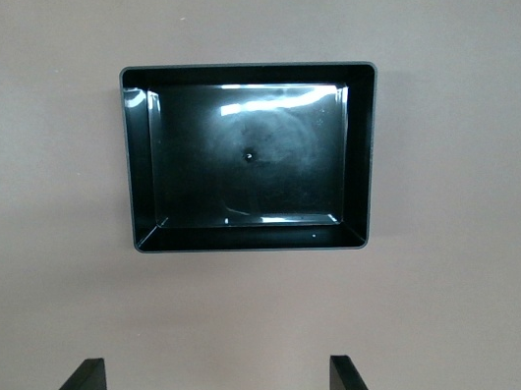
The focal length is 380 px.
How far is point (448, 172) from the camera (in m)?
0.593
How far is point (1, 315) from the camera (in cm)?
66.1
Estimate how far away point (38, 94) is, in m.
0.578
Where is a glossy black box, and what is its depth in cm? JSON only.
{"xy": [251, 155], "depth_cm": 59.4}
